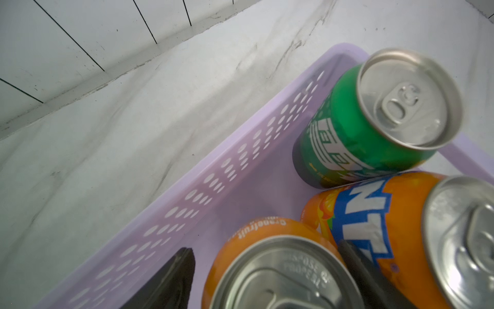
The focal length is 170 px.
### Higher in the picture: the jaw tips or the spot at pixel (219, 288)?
The jaw tips.

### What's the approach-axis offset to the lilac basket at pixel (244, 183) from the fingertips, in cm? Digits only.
8.3

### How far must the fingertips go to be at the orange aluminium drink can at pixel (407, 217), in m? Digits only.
0.071

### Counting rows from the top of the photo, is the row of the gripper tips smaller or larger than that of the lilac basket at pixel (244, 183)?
Larger.

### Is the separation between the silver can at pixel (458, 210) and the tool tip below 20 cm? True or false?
True.

